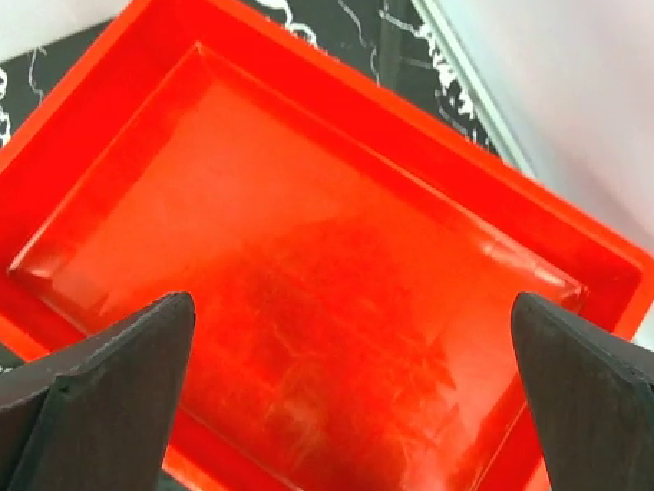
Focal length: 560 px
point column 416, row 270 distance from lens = 45.0 cm
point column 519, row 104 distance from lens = 46.5 cm
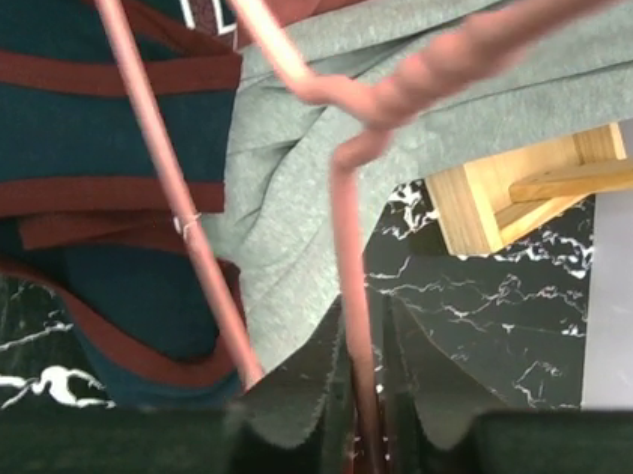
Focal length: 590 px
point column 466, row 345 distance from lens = 53.5 cm
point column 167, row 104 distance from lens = 30.9 cm
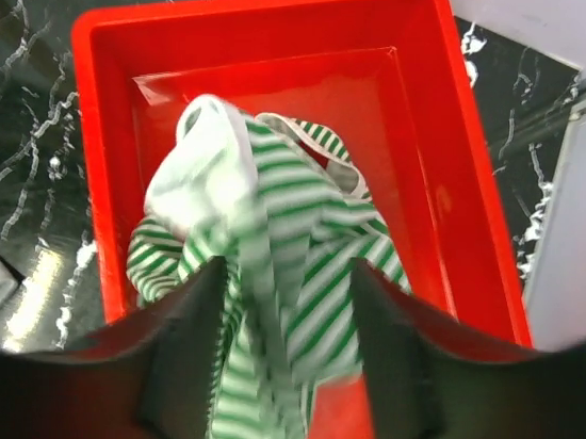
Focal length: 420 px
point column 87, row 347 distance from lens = 7.3 cm
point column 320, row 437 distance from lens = 35.6 cm
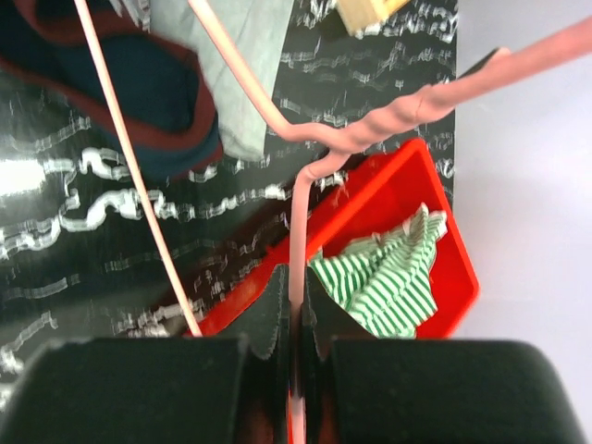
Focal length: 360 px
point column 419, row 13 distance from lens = 50.4 cm
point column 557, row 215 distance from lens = 48.8 cm
